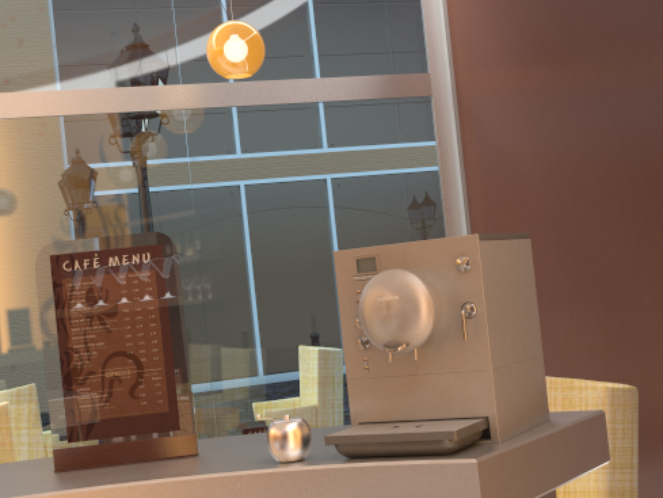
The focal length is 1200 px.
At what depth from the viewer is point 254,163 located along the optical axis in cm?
712

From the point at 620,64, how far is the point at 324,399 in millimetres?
2827

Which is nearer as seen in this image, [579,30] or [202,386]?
[579,30]

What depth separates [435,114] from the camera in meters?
7.43

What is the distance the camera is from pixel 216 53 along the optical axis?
19.9 ft

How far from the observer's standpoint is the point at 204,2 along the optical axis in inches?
280

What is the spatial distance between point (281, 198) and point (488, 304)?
525cm

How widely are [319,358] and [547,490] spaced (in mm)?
5206

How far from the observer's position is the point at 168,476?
197cm

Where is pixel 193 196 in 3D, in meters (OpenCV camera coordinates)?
(-0.80, -0.31, 7.02)

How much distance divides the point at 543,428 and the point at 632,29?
353 centimetres

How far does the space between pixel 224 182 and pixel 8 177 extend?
3.93ft

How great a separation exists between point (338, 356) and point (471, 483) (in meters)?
5.40

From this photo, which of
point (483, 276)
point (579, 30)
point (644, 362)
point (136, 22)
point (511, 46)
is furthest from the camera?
point (136, 22)

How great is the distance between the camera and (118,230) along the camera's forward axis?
6.90 m

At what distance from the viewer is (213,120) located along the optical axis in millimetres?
7075

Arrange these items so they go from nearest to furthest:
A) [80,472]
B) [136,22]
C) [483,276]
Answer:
[483,276], [80,472], [136,22]

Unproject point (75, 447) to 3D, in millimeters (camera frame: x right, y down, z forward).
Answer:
(-463, 359, 2209)

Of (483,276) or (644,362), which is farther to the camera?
(644,362)

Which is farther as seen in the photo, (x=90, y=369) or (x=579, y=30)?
(x=579, y=30)

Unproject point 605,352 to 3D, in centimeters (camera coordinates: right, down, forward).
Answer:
(133, 50, 579)

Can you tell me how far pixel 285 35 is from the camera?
7220mm

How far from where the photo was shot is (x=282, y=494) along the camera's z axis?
192 cm
